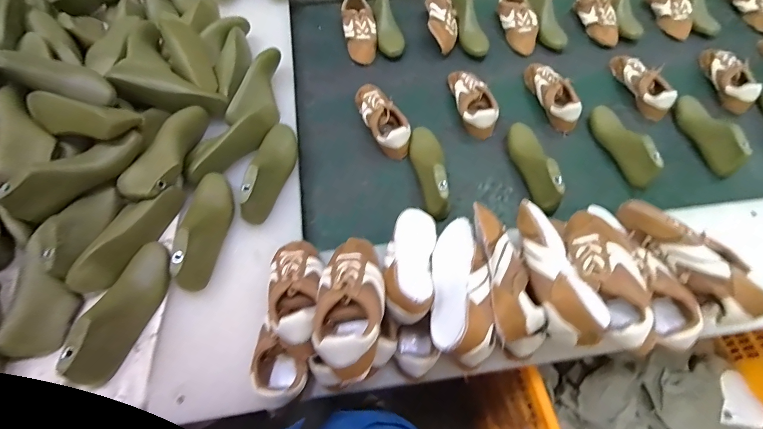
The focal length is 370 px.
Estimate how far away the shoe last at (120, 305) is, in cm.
57.8
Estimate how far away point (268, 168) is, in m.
0.674
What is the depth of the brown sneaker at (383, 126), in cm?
86.8
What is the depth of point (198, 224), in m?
0.608
